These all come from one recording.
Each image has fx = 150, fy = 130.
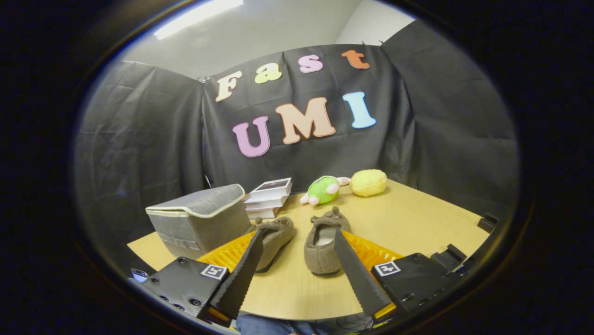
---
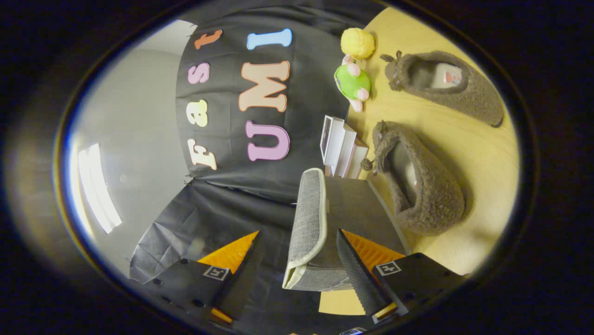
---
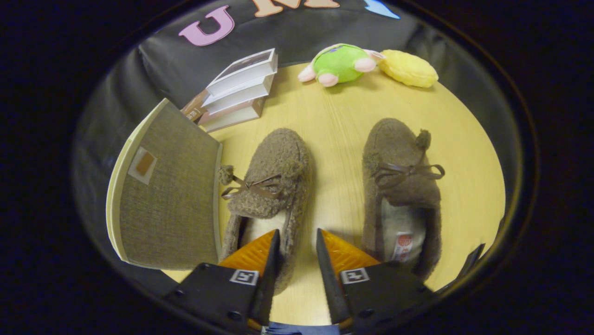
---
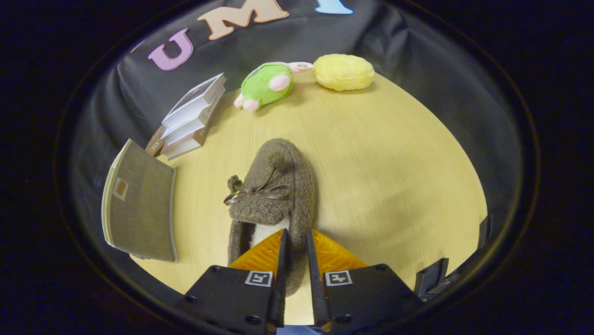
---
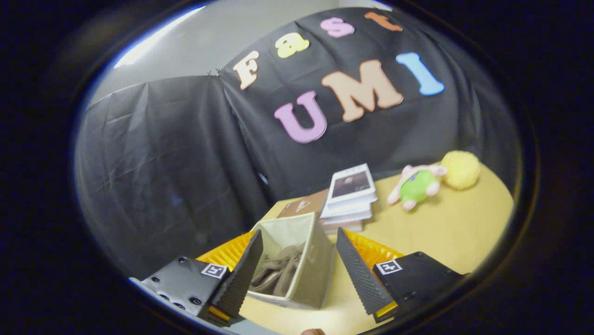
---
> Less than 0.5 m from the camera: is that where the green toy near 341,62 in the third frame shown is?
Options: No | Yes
Yes
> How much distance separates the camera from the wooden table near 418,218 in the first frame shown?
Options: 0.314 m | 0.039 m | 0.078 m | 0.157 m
0.314 m
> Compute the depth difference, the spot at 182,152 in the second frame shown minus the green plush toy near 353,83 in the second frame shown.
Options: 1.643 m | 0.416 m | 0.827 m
0.827 m
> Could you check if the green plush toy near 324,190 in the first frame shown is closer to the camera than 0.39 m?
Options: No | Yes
No
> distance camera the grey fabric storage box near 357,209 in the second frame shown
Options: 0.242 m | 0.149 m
0.242 m
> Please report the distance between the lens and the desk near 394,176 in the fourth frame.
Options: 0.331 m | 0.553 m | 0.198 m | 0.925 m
0.198 m
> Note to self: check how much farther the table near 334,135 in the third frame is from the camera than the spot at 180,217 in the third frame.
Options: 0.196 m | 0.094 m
0.094 m
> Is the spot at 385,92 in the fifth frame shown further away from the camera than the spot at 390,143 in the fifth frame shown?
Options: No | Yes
No
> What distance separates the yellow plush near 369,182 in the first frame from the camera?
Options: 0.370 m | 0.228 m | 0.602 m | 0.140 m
0.602 m
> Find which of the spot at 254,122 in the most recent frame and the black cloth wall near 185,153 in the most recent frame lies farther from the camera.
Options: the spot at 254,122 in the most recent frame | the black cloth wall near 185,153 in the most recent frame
the spot at 254,122 in the most recent frame
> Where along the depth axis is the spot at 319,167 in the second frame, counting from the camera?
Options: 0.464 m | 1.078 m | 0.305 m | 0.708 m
1.078 m
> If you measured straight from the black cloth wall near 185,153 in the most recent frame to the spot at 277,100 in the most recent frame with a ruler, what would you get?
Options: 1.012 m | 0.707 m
0.707 m
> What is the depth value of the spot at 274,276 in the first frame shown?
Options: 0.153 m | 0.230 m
0.230 m
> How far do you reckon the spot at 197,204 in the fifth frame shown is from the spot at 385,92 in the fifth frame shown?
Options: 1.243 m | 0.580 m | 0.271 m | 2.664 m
1.243 m
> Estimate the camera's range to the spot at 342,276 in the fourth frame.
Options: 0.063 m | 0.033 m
0.063 m
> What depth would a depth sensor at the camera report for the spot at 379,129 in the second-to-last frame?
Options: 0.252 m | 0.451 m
0.252 m
